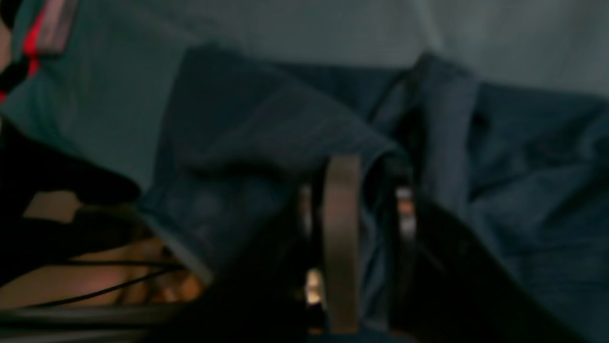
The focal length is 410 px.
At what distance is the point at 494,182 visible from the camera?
0.173 m

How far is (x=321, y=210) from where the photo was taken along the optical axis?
0.286 ft

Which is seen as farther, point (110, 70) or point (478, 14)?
point (110, 70)

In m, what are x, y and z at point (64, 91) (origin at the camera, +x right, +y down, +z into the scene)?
(-0.275, -0.091, 0.532)

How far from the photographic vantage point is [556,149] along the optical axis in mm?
169

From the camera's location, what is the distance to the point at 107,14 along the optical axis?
504 millimetres

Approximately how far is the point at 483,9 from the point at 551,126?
0.084 metres

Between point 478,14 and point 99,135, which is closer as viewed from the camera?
point 478,14

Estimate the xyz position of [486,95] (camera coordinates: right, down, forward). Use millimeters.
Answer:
(93, -39, 200)

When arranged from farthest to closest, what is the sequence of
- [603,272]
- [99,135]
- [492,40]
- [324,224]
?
[99,135] > [492,40] > [603,272] > [324,224]

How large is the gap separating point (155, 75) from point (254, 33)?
0.415ft

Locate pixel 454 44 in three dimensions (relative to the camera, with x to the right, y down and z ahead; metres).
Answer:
(0.086, -0.072, 0.228)

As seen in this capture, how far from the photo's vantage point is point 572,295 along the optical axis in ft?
0.498

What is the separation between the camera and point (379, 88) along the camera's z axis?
24.5cm

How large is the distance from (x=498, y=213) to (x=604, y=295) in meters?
0.053

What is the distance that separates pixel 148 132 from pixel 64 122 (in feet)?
0.565

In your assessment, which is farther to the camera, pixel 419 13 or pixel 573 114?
pixel 419 13

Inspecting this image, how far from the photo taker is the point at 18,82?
1.976 feet

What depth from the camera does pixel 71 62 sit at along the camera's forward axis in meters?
0.536

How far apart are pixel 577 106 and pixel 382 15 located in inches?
5.34

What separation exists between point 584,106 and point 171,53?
0.348 meters

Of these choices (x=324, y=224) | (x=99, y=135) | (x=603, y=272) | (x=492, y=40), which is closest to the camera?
(x=324, y=224)

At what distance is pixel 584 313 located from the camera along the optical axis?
14.7 cm
